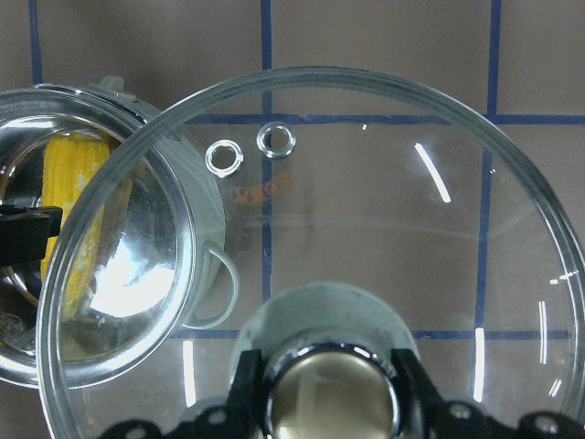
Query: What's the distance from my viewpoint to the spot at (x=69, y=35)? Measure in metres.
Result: ~0.435 metres
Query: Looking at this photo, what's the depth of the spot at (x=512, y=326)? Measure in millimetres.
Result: ~470 millimetres
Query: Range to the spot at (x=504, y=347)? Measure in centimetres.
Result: ~47.2 centimetres
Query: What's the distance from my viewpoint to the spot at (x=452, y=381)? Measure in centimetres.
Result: ~49.0 centimetres
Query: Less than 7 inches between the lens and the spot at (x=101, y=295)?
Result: No
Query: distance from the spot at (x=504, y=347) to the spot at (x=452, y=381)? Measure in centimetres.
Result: ~7.0 centimetres
